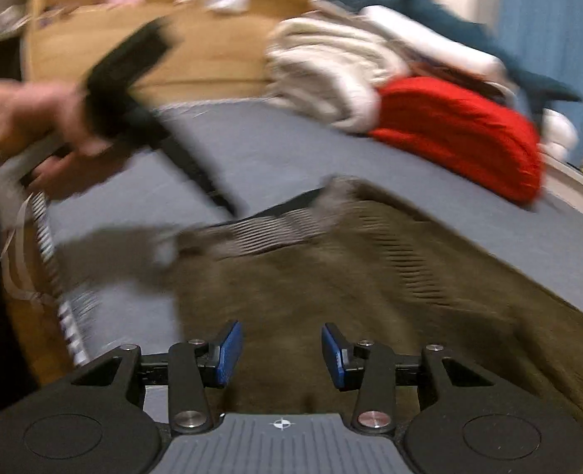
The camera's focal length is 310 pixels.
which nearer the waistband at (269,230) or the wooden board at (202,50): The waistband.
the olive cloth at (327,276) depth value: 32.0 centimeters.
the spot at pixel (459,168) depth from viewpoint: 86.0 centimeters.
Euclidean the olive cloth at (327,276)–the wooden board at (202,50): 110.6 centimeters.
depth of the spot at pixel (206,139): 76.5 centimeters.
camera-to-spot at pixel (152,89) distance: 97.3 centimeters.
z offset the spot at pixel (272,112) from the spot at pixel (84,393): 113.8 centimeters.
